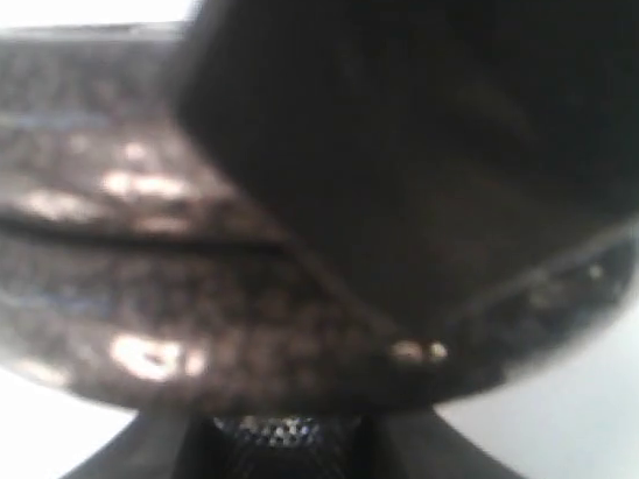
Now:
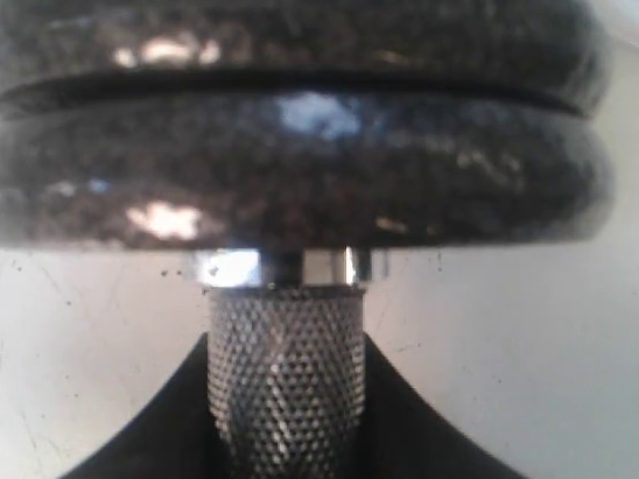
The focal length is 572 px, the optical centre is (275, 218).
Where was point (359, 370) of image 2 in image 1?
on the gripper
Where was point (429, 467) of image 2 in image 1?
on the gripper
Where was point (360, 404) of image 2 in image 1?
on the gripper
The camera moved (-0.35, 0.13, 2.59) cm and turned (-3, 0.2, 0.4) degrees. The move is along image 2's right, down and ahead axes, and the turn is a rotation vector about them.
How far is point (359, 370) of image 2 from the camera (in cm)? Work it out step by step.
In image 1: it moves with the camera, so can't triangulate
Depth ≈ 8.1 cm
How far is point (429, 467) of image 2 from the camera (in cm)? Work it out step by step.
In image 1: it moves with the camera, so can't triangulate
Depth ≈ 7.0 cm
